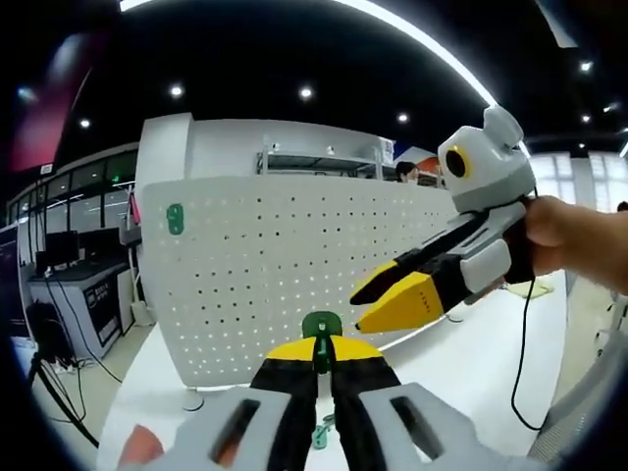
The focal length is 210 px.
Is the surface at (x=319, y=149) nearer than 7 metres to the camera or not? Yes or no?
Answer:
yes
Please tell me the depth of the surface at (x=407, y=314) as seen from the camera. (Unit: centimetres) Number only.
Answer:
10.6
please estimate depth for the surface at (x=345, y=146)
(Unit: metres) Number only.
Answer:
3.086
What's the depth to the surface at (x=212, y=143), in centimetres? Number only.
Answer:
229.7
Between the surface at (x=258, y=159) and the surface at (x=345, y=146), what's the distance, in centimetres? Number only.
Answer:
141.8
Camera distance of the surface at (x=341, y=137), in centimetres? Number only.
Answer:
305.0
